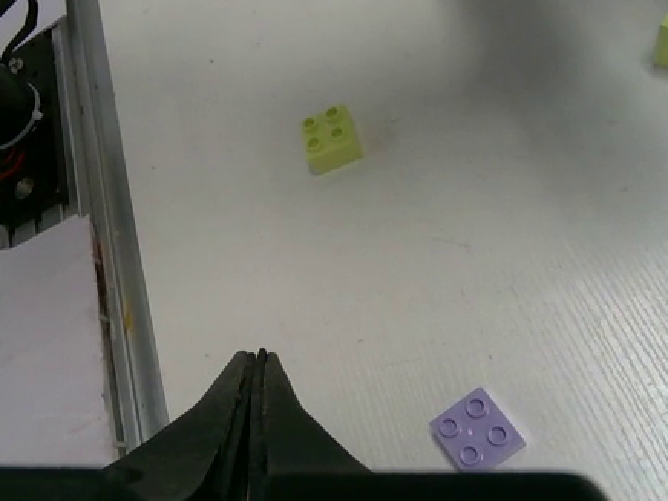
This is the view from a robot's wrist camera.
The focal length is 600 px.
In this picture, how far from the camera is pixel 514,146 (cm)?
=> Looks like 35.8 centimetres.
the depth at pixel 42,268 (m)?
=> About 0.457 metres from the camera.
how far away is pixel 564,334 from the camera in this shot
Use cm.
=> Estimated at 30.7 centimetres.
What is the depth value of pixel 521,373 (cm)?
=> About 30.6 centimetres from the camera.
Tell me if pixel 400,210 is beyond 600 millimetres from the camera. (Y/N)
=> N.
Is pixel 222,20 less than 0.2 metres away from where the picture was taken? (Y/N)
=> N.
